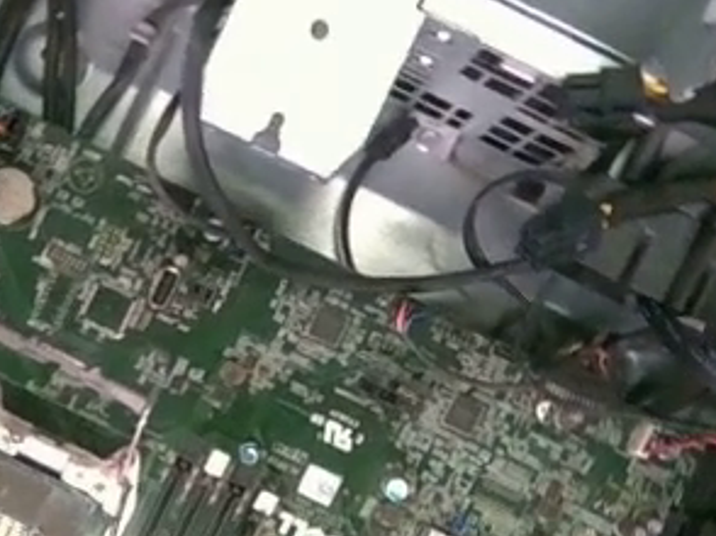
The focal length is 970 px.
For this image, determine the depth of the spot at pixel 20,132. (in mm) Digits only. 340
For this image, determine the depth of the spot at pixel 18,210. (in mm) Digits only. 333
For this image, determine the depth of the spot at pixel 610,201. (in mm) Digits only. 278
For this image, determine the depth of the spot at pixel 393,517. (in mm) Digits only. 346
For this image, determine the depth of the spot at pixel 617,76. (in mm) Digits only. 271
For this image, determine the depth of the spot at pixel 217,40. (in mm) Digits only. 276
